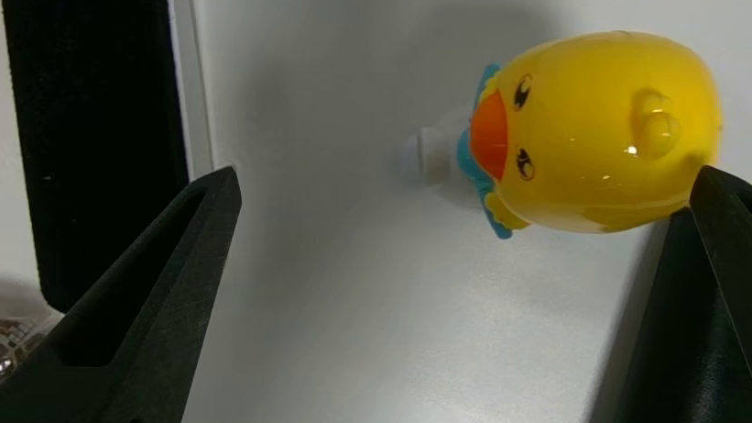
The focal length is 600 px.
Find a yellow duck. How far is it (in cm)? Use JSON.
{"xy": [588, 144], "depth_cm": 13.0}
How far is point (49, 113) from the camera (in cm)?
20.6
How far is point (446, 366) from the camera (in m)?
0.243
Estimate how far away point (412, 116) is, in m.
0.243
